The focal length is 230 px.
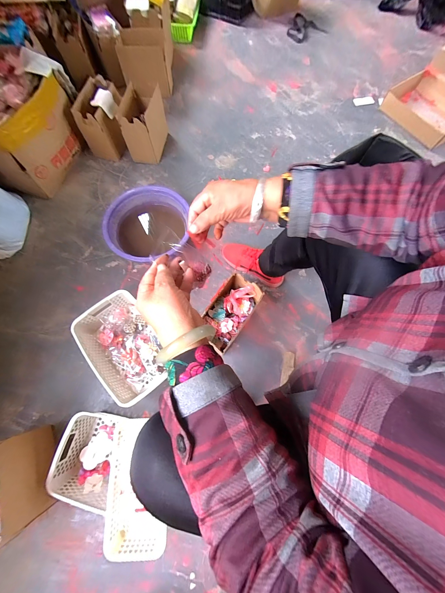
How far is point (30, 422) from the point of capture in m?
0.664

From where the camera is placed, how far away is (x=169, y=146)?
40.78 inches

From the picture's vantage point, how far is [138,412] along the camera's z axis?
685 mm

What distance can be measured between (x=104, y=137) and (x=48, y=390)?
94.4cm

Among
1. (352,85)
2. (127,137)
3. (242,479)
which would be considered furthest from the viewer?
(352,85)

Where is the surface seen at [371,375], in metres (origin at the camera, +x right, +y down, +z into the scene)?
(0.134, 0.072, 0.205)

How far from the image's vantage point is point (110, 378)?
0.651 metres

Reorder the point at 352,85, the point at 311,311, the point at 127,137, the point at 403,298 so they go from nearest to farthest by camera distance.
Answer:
1. the point at 403,298
2. the point at 311,311
3. the point at 127,137
4. the point at 352,85

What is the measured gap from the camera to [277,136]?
3.541 ft

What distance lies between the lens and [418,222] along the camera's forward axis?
27.7 cm

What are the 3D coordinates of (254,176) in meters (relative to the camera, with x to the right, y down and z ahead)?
(0.141, -0.517, 1.004)

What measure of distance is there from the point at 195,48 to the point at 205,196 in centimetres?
164.2

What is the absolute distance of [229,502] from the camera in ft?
0.639

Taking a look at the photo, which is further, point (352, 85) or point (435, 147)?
point (352, 85)

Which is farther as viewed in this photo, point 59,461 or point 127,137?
point 127,137

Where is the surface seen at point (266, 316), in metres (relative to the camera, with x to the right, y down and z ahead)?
(0.152, 0.070, 0.786)

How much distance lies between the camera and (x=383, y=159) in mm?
881

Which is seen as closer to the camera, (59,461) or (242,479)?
(242,479)

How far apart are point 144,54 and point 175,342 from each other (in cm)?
138.2

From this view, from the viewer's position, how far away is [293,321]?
78.3 centimetres

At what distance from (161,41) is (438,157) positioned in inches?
55.13

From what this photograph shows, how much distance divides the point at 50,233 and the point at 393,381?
111.2 centimetres

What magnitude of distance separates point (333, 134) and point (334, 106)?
20.4cm
